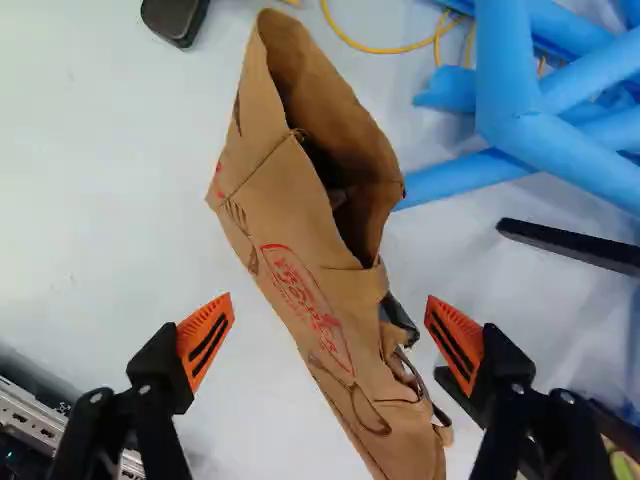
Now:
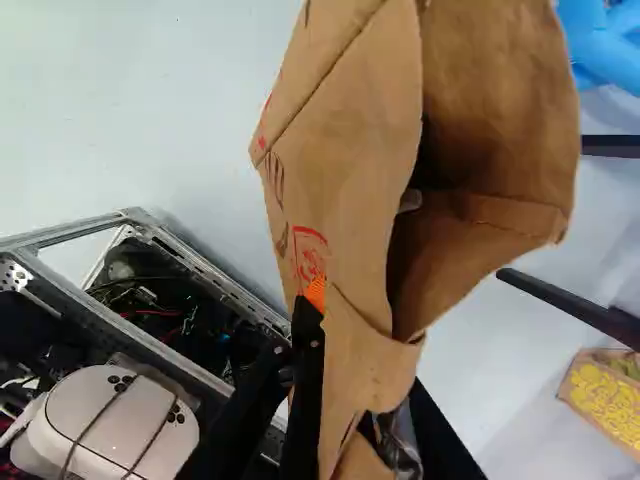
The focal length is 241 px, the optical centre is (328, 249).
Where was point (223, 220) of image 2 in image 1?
[58, 341]
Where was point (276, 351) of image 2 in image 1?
on the gripper
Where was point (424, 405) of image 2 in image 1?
on the gripper
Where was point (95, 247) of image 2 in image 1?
out of view
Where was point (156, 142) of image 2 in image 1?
out of view
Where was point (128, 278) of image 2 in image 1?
out of view
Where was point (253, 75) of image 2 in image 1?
[76, 157]
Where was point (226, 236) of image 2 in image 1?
[66, 360]
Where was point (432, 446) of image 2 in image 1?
on the gripper
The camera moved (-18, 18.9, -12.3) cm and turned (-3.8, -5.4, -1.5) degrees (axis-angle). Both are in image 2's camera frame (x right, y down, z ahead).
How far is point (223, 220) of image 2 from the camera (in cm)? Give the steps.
In image 1: (58, 341)
Lens distortion: too large to triangulate
Depth ≈ 57.9 cm
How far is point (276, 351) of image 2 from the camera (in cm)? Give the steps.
In image 1: it moves with the camera, so can't triangulate
Depth ≈ 12.5 cm
